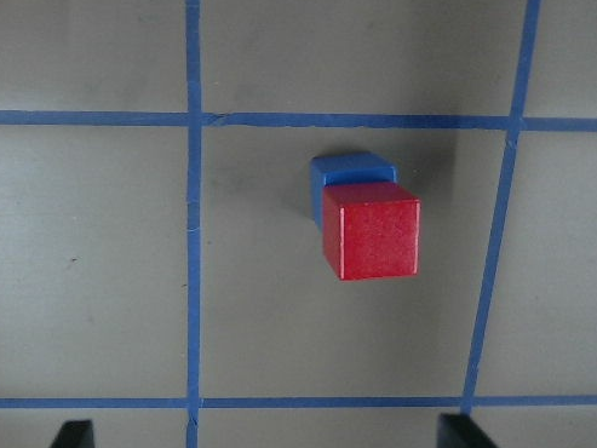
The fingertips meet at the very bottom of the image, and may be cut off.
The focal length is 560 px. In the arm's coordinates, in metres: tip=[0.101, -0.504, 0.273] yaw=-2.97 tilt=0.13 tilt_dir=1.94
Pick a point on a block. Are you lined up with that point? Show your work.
Block: pixel (369, 219)
Going straight down, the gripper lands at: (226, 216)
Gap right in the image ≈ 0.084 m
Gap up in the image ≈ 0.016 m
Image right, in the arm's axes = (cos(yaw), sin(yaw)) = (cos(-2.97), sin(-2.97)) = (-0.985, -0.171)
Image up, in the arm's axes = (-sin(yaw), cos(yaw)) = (0.171, -0.985)
Move = gap right × image right + gap up × image up = 0.084 × (-0.985, -0.171) + 0.016 × (0.171, -0.985) = (-0.080, -0.030) m
Target = tip + move = (0.101, -0.504) + (-0.080, -0.030) = (0.021, -0.534) m
Length of the move = √((-0.080)² + (-0.030)²) = 0.085 m
Lined up (within 0.02 m)? 0.085 ≥ 0.02, so no
